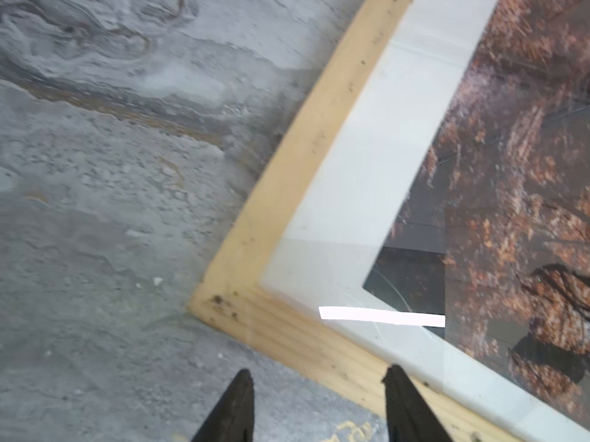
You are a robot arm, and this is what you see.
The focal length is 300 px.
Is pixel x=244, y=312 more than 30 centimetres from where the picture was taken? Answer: no
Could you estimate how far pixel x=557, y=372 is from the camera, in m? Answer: about 0.162 metres
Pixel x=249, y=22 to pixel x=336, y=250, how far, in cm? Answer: about 11.6 centimetres
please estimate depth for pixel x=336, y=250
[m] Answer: about 0.147 metres
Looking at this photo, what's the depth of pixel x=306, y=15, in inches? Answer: about 6.2 inches
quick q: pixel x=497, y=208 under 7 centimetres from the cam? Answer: no
